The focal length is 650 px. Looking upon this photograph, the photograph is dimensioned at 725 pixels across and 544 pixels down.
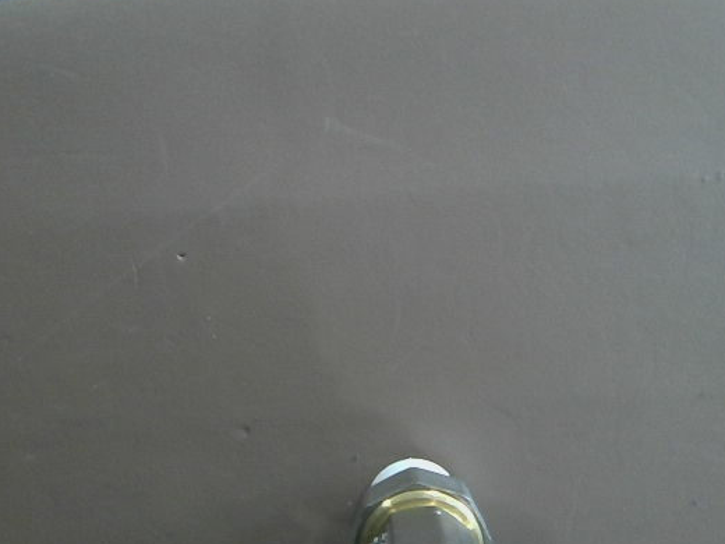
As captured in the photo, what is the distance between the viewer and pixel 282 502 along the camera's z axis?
0.26 metres

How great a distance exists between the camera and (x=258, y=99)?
25.5 cm

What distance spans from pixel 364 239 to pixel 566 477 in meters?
0.12

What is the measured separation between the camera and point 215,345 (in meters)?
0.26

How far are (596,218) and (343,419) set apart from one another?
12.7 cm

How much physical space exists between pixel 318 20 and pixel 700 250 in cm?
17.3

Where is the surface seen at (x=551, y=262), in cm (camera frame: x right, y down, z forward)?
(7.4, -0.4, 25.1)

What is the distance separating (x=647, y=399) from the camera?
251 mm

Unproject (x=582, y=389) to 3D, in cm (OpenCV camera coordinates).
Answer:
(8.7, 4.6, 25.2)

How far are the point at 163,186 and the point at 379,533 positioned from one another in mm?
153

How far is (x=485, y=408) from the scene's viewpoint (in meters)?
0.26

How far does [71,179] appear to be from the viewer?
0.26 meters

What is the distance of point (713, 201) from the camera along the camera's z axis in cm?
24.6

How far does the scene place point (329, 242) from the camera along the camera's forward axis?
0.839 ft

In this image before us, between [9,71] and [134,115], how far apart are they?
0.05 m

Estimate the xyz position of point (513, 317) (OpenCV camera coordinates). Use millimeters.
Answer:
(59, 18, 253)

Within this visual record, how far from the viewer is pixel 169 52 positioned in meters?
0.26

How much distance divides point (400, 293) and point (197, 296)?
0.264ft
